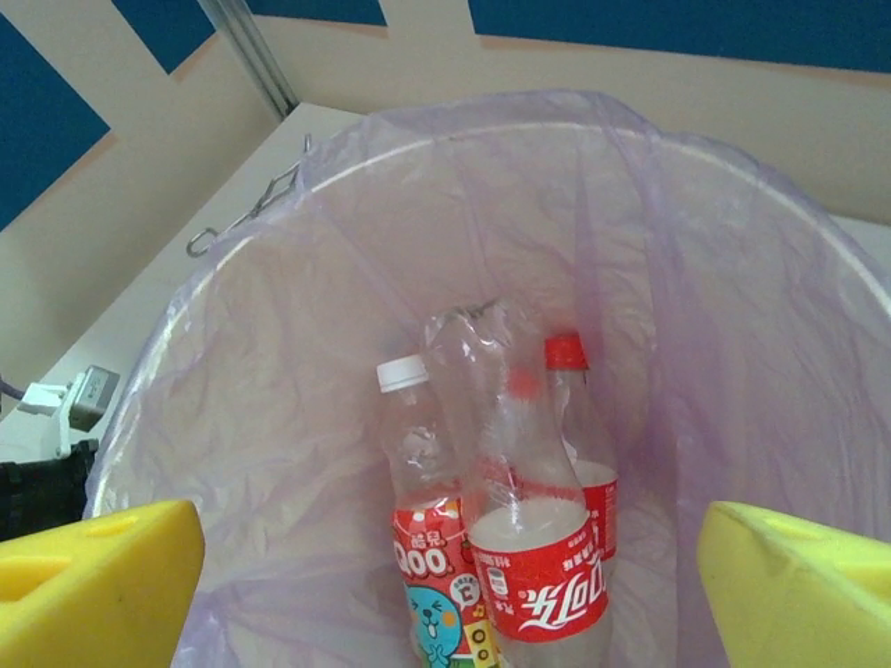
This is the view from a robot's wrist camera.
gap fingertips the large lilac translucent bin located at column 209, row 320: 164 millimetres
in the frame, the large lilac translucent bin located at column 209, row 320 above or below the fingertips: above
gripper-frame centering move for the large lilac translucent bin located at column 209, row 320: 97 millimetres to the left / 22 millimetres down
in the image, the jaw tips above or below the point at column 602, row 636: above
